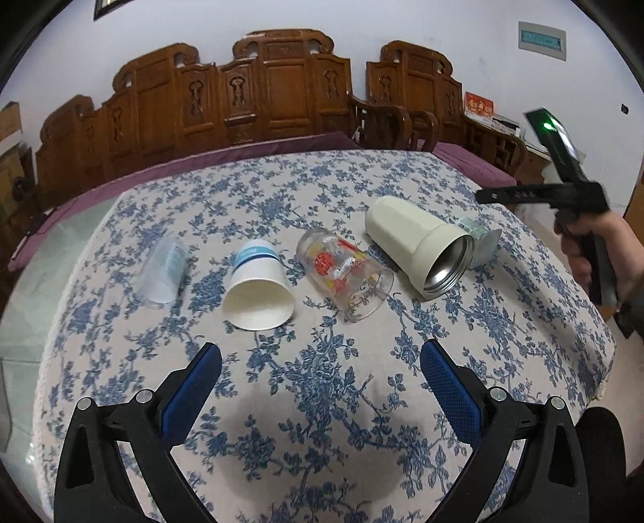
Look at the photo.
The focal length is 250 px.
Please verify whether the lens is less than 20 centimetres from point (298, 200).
Nope
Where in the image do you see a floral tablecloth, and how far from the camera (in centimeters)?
(322, 402), 20.0 centimetres
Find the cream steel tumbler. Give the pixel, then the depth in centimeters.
(418, 245), 24.9 centimetres
